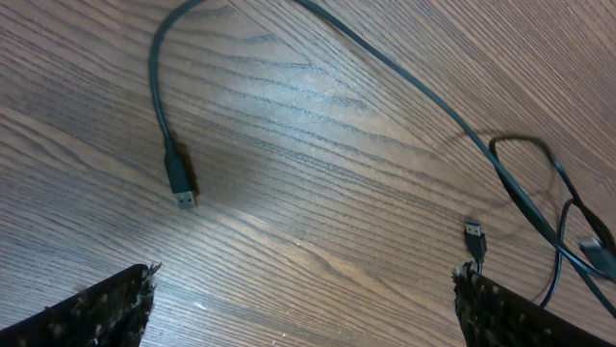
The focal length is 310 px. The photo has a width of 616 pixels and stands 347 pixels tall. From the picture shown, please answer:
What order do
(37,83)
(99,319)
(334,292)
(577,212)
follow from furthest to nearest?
(577,212), (334,292), (37,83), (99,319)

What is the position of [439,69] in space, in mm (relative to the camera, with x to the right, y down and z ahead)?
(106, -85, 253)

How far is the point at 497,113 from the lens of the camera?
0.919 ft

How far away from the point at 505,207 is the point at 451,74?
0.494 ft

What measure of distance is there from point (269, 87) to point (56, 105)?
0.130m

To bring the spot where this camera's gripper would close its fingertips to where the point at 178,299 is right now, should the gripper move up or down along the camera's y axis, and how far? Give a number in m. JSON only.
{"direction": "down", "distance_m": 0.062}

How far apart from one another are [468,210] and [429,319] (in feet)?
0.394

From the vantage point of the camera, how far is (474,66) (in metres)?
0.261

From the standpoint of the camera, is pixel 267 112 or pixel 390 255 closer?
pixel 267 112

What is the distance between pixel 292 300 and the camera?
0.267 m

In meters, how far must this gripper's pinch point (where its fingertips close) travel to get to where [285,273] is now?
0.171

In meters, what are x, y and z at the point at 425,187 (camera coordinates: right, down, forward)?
(0.104, 0.012, 0.278)

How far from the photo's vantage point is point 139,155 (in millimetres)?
206

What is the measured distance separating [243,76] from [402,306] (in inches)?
10.11

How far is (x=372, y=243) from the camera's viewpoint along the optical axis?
27.6 centimetres

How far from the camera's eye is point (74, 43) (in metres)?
0.182

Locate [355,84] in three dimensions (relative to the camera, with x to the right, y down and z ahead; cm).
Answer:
(3.5, -6.8, 23.6)

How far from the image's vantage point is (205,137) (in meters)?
0.215

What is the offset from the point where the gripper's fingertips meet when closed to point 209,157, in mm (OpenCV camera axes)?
(-69, -45, 124)

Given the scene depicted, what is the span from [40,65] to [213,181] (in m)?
0.119

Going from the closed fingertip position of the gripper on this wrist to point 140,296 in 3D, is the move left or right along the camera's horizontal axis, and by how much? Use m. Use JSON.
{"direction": "left", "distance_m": 0.047}

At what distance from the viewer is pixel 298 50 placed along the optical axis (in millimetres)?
218

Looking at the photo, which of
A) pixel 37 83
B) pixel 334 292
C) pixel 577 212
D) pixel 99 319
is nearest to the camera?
pixel 99 319

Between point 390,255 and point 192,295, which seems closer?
point 192,295

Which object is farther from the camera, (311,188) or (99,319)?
(311,188)

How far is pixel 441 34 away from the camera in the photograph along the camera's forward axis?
0.246 metres

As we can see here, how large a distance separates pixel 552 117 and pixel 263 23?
286mm
